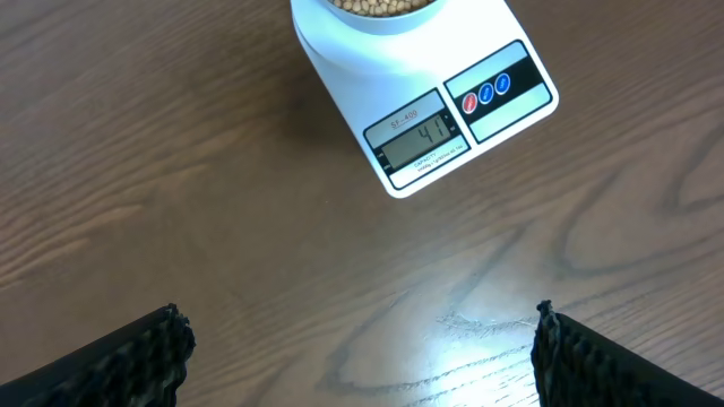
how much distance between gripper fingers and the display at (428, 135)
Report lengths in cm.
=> 21 cm.
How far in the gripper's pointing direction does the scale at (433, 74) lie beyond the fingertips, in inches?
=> 9 in.
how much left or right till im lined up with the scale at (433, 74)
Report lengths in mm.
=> 53 mm right.
